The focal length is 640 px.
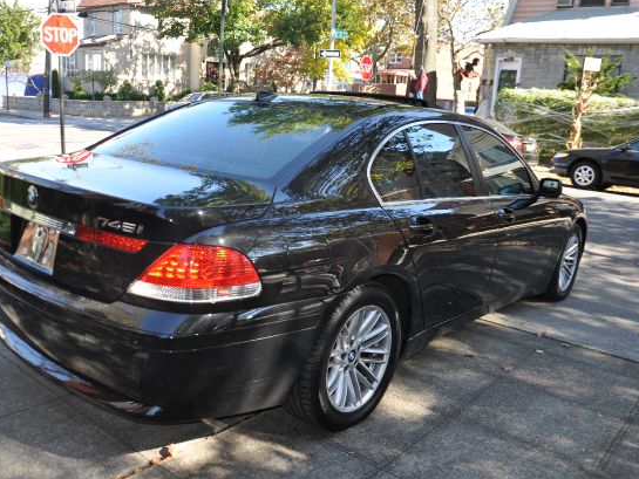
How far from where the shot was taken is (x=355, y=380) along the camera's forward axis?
3.29m

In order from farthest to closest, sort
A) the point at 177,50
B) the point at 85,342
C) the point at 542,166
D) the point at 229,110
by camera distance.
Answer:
1. the point at 177,50
2. the point at 542,166
3. the point at 229,110
4. the point at 85,342

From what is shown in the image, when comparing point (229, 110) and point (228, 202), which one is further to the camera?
point (229, 110)

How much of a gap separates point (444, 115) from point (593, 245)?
5.26 metres

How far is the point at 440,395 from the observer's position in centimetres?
375

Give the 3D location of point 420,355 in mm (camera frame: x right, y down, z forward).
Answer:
(681, 784, 4316)

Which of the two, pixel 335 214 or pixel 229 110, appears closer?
pixel 335 214

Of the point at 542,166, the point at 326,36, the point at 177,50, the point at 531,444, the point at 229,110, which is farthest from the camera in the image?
the point at 177,50

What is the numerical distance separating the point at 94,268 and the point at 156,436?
37.6 inches

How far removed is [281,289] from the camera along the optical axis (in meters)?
2.71

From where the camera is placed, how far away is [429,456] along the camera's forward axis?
3.08 meters

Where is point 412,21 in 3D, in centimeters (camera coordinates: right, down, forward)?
(540, -1273, 3738)

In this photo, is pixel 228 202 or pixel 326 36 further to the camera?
pixel 326 36

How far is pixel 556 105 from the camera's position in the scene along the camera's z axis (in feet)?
65.7

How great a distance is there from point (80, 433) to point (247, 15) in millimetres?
36460

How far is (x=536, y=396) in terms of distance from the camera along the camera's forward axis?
383 cm

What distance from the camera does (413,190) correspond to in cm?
360

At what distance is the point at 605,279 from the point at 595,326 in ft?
5.75

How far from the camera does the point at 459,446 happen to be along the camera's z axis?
10.5 feet

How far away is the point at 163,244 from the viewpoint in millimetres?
2505

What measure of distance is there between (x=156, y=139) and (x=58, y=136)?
1777 cm

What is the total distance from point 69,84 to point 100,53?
5956 millimetres

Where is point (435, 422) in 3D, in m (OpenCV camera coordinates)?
(0.62, 0.98, 3.43)
